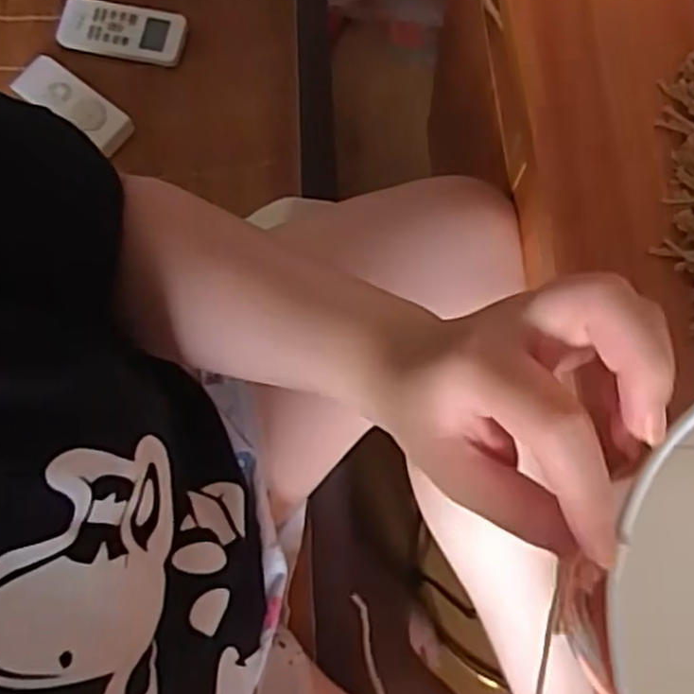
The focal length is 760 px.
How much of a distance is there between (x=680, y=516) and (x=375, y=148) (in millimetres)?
940

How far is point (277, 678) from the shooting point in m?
0.588

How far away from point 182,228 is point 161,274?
1.13 inches

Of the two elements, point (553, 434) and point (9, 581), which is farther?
point (9, 581)

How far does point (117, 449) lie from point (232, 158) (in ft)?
1.595

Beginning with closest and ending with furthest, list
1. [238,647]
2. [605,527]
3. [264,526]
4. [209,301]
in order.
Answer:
1. [605,527]
2. [209,301]
3. [238,647]
4. [264,526]

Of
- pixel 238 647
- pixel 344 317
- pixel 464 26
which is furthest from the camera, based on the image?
pixel 464 26

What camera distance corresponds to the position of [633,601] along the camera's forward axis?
0.375 m

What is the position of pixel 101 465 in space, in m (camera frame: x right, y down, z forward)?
(-0.100, 0.048, 0.318)

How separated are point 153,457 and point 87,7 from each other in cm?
60.0

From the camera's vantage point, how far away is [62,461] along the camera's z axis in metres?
0.298

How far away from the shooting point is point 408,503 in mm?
1041

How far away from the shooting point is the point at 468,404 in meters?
0.256

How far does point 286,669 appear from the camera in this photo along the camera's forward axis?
1.966 feet

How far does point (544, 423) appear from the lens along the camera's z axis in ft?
0.745

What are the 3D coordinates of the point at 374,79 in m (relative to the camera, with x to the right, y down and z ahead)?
(0.043, -0.415, 1.148)

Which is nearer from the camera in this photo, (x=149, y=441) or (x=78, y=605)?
(x=78, y=605)

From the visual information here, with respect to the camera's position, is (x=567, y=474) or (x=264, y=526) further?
(x=264, y=526)

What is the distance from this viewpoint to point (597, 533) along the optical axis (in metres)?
0.227

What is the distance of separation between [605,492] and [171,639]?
23.3 cm

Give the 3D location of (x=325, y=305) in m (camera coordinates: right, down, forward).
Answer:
(-0.010, -0.019, 0.348)

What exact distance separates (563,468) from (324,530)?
60.4 centimetres

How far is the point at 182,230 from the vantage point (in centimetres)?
39.7
